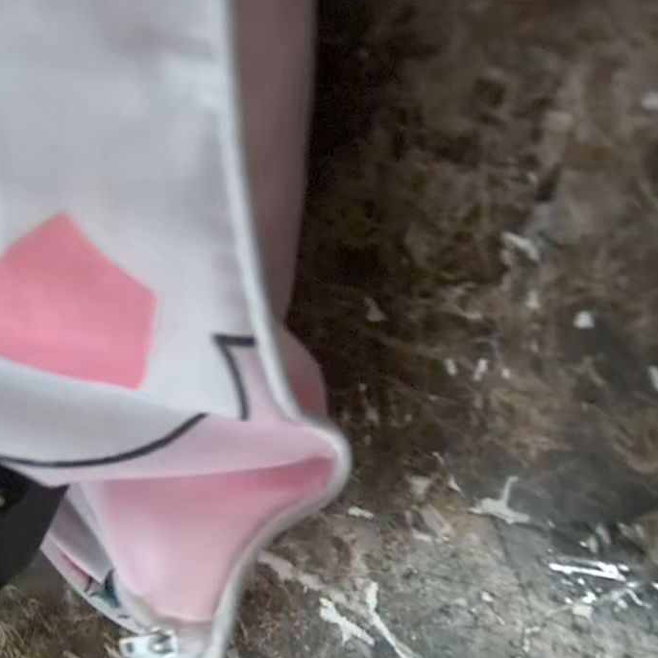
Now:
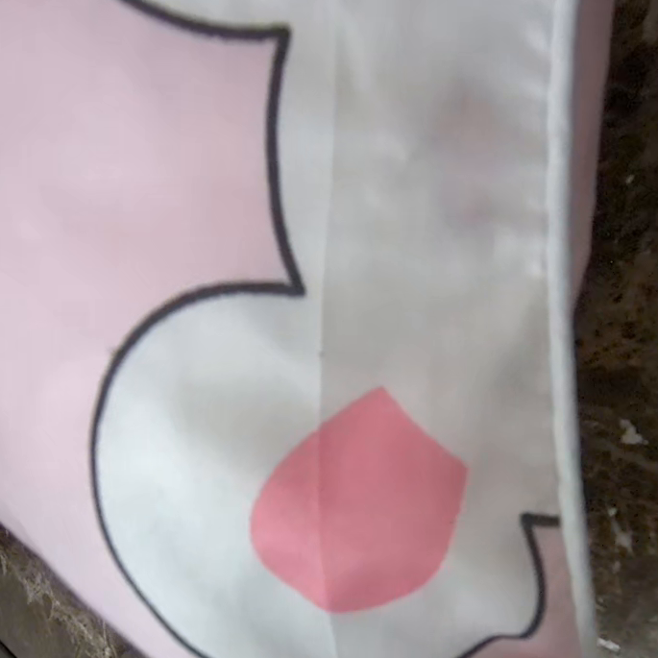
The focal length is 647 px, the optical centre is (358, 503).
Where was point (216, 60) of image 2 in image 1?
out of view
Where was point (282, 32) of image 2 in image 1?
out of view
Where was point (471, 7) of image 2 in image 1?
out of view
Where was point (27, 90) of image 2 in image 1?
out of view
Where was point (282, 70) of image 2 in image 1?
out of view
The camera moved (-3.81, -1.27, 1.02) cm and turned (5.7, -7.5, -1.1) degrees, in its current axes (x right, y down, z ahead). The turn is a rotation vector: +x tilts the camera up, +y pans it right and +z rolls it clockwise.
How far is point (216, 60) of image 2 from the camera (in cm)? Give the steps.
In image 1: out of view, so can't triangulate
Depth ≈ 8.0 cm
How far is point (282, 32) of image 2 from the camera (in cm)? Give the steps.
In image 1: out of view, so can't triangulate
Depth ≈ 7.9 cm
